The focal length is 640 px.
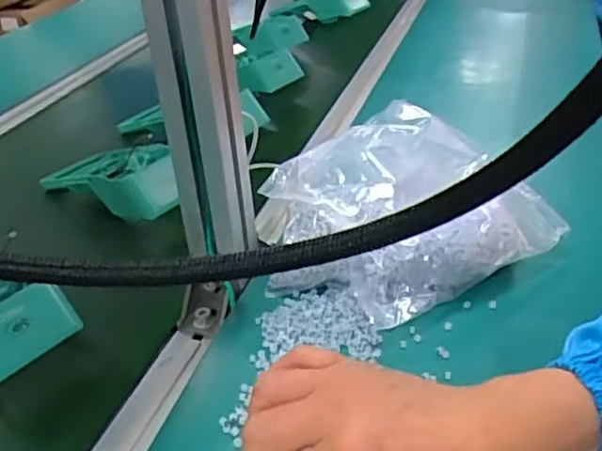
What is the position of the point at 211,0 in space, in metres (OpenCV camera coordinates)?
(-0.056, -0.140, 0.400)

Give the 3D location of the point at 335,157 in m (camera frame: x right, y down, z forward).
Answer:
(0.029, -0.058, 0.550)

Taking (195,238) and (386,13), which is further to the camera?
(386,13)

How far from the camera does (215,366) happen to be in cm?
44.0

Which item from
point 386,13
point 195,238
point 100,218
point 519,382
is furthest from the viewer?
point 386,13

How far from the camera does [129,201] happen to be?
23.80 inches

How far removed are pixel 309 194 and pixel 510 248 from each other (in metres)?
0.166

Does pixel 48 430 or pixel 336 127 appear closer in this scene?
pixel 48 430

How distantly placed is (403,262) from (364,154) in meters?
0.107

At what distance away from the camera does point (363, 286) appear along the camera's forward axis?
48.0 centimetres

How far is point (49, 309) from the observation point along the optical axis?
1.504ft

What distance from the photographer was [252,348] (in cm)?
45.6

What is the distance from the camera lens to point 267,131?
2.616 ft

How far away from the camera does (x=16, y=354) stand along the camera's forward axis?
441 mm

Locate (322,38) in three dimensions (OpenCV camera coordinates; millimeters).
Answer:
(39, -348, 1202)

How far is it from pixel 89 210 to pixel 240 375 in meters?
0.328

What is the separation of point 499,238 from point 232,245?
20.9 centimetres

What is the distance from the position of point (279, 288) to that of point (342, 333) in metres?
0.070

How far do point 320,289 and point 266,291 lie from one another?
4.2 cm

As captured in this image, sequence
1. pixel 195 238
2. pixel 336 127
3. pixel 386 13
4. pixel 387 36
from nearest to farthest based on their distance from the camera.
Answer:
pixel 195 238, pixel 336 127, pixel 387 36, pixel 386 13

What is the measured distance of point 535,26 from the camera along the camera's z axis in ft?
4.081

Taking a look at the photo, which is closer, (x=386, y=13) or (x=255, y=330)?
(x=255, y=330)

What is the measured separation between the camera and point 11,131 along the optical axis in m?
0.901
